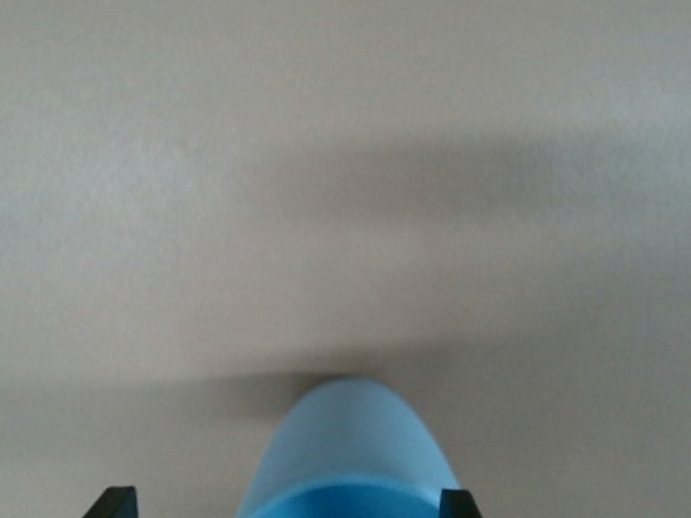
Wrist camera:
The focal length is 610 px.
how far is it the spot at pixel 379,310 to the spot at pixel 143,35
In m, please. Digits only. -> 0.142
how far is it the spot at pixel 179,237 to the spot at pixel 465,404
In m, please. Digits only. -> 0.139
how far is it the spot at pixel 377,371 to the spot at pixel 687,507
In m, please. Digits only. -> 0.157
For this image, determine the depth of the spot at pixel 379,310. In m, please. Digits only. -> 0.253
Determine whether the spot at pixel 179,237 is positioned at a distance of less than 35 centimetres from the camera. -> yes
